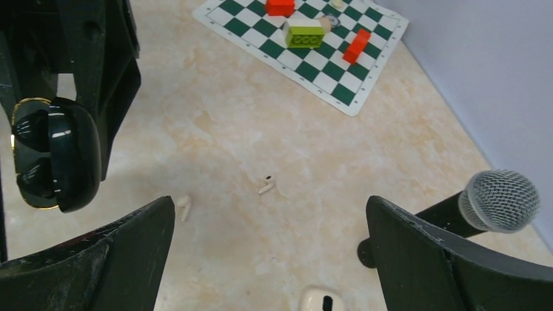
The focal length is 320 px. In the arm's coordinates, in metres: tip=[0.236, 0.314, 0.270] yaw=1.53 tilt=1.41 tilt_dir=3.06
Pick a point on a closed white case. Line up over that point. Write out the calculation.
Closed white case: at (322, 308)
Going straight down, the gripper lands at: (212, 290)
Error right in the image ≈ 0.122 m
Error up in the image ≈ -0.018 m
Image right, in the arm's axes = (cos(yaw), sin(yaw)) = (cos(1.53), sin(1.53)) = (0.041, 0.999)
Image up, in the arm's axes = (-sin(yaw), cos(yaw)) = (-0.999, 0.041)
Move = error right × image right + error up × image up = 0.122 × (0.041, 0.999) + (-0.018) × (-0.999, 0.041) = (0.023, 0.121) m
Goal = tip + move = (0.236, 0.314) + (0.023, 0.121) = (0.259, 0.435) m
Distance to move = √(0.023² + 0.121²) = 0.123 m
Lined up to begin with (within 0.02 m)? 0.123 ≥ 0.02, so no
